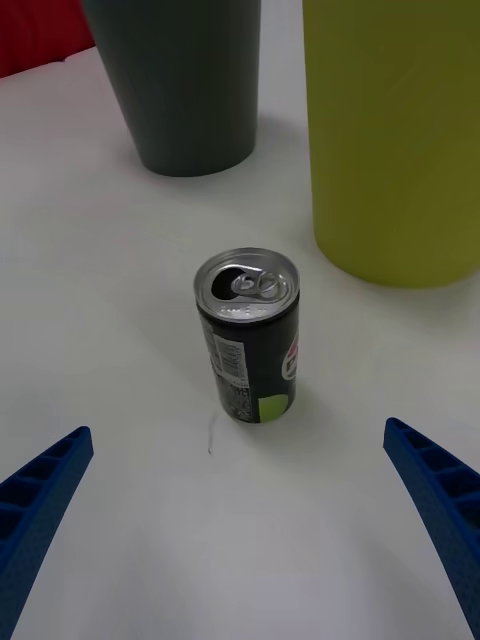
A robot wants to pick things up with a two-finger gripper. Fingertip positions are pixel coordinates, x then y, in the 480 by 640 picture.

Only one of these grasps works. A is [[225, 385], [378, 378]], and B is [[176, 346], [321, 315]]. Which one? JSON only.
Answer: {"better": "B", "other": "slips"}

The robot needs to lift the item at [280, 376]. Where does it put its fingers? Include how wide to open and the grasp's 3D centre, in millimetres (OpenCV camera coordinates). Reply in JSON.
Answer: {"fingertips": [[181, 324], [315, 318]], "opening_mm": 72, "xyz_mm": [7, -1, 212]}

